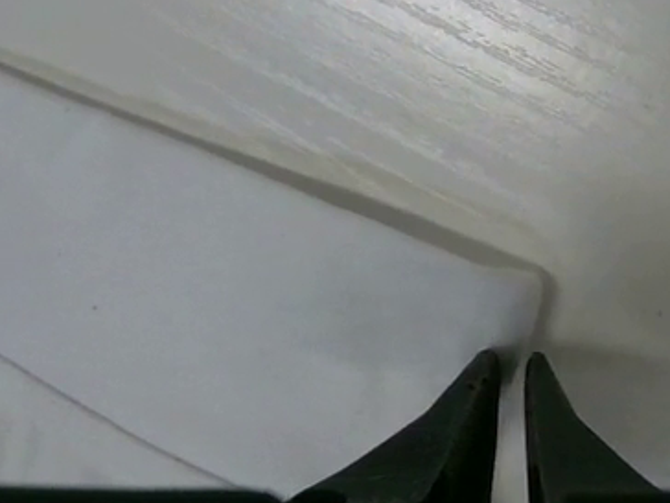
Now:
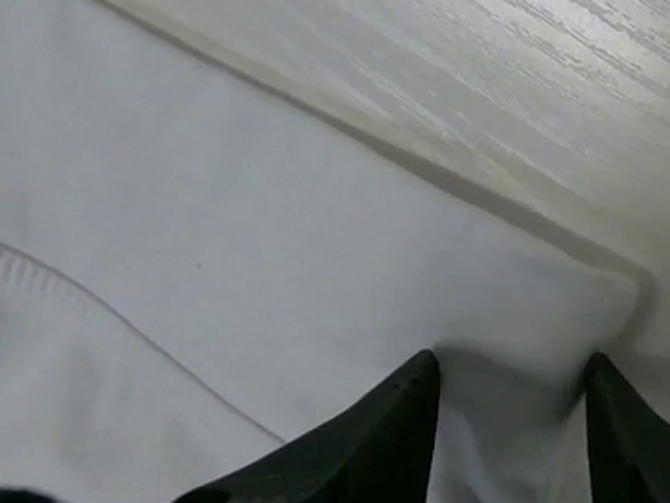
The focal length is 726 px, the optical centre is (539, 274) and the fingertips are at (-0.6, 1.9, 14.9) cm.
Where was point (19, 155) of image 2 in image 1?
out of view
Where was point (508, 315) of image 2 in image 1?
[412, 319]
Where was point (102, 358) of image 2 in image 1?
[5, 411]
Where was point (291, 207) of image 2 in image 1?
[182, 237]
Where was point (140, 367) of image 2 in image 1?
[46, 415]
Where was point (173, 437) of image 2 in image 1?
[90, 481]
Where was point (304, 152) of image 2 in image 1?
[188, 182]
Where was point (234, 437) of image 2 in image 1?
[153, 473]
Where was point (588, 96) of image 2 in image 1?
[453, 111]
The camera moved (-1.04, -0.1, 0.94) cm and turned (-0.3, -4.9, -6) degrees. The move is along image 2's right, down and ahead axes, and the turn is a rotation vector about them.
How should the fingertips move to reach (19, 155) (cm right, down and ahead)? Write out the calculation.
In image 1: out of view, so can't triangulate
Depth by eye ≈ 17.7 cm
Right of the camera ≈ -12.9 cm
Down from the camera ≈ -2.9 cm
From the fingertips = (right, down, depth) − fingertips = (-12.9, -2.9, 17.7) − (-0.6, 1.9, 14.9) = (-12.3, -4.8, 2.8) cm
Between the fingers? no
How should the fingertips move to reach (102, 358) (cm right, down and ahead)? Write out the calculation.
In image 1: (5, 411)
Lens distortion: small, but there's too little parallax to triangulate reliably
Depth by eye ≈ 18.7 cm
Right of the camera = (x − centre x) × depth / focal length = (102 − 539) × 18.7 / 726 = -11.3 cm
Down from the camera = (y − centre y) × depth / focal length = (358 − 274) × 18.7 / 726 = 2.2 cm
From the fingertips = (right, down, depth) − fingertips = (-11.3, 2.2, 18.7) − (-0.6, 1.9, 14.9) = (-10.7, 0.3, 3.8) cm
Between the fingers? no
